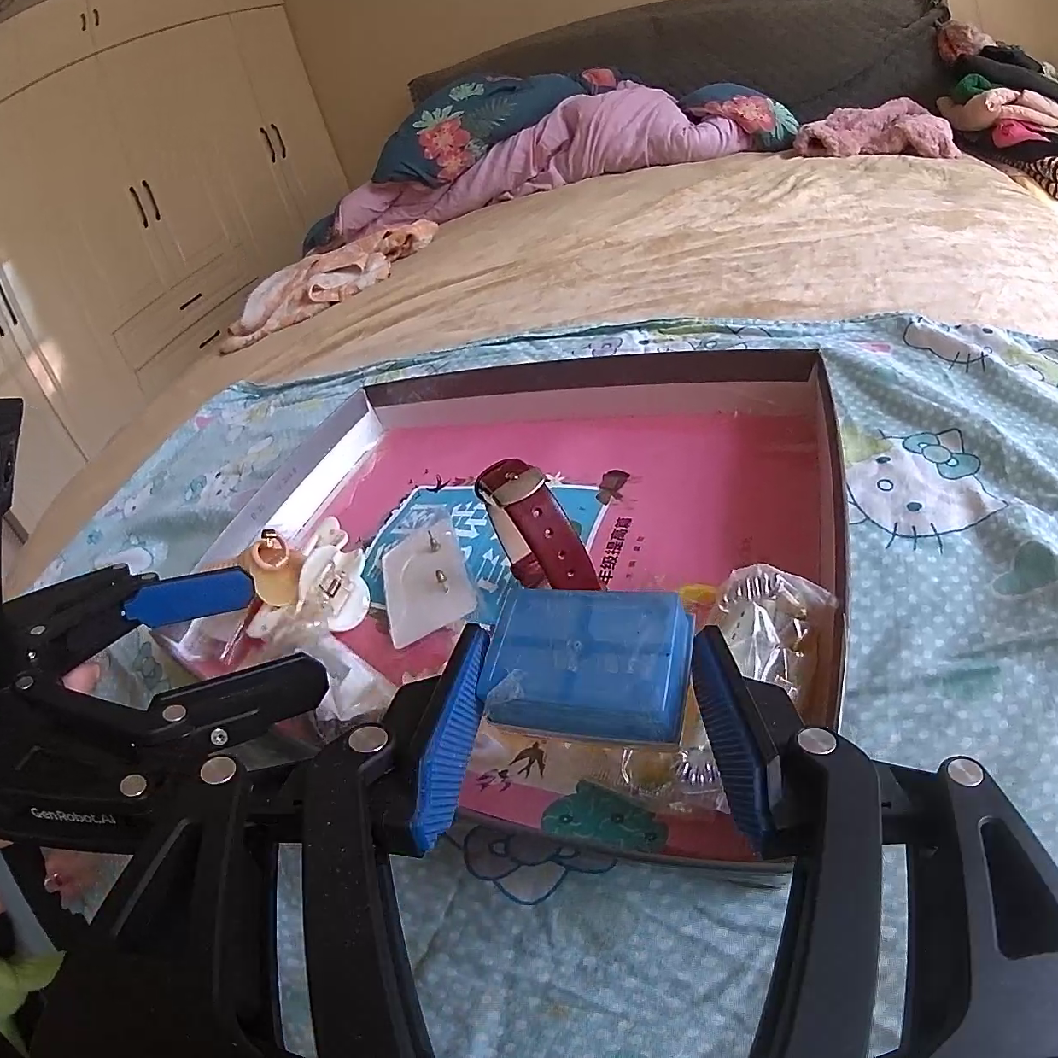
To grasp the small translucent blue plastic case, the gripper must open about 4 centimeters.
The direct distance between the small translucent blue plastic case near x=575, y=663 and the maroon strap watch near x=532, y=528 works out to 5 centimeters.
